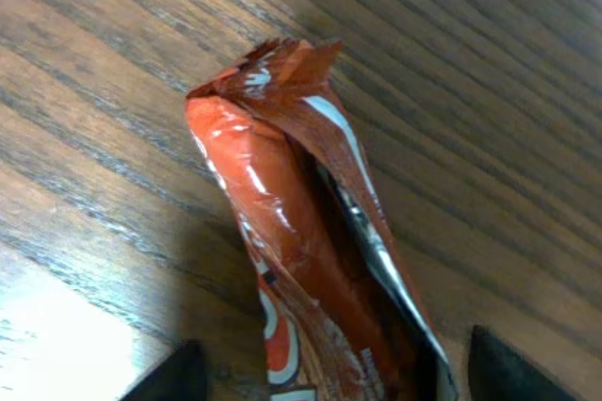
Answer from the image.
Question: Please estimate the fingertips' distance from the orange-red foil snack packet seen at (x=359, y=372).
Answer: 2.2 centimetres

